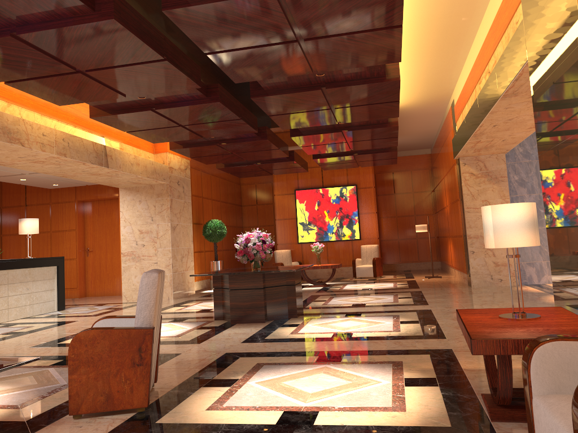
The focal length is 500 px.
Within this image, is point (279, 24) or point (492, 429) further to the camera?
point (279, 24)

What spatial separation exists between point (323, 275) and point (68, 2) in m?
12.4

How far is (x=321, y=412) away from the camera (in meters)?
3.23

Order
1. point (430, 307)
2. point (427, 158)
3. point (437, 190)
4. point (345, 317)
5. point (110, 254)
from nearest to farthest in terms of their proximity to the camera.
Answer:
point (345, 317), point (430, 307), point (110, 254), point (437, 190), point (427, 158)

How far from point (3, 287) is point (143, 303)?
7.07m

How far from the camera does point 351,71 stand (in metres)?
6.74

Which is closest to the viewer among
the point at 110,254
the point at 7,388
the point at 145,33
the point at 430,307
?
the point at 7,388

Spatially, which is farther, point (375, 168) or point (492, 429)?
point (375, 168)

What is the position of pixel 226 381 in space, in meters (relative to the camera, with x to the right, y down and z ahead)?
(-0.51, 1.53, 4.13)

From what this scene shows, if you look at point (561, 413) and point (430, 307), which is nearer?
point (561, 413)

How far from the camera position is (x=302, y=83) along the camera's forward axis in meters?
7.11

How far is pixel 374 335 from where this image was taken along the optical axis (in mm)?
5779

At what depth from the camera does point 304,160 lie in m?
14.7

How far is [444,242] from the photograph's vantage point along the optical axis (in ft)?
48.5

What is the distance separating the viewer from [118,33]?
4.96 meters

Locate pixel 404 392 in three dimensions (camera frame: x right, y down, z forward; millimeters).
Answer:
(825, 1397, 3558)

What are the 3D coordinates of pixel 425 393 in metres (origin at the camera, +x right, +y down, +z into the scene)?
(0.96, 1.38, 3.51)

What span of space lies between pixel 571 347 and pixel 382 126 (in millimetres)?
7899

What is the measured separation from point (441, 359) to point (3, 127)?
6.30m

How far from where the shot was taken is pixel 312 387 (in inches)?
150

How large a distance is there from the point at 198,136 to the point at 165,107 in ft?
6.47

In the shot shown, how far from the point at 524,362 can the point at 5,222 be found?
15.1 metres

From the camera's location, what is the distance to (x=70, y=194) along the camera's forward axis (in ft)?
45.7
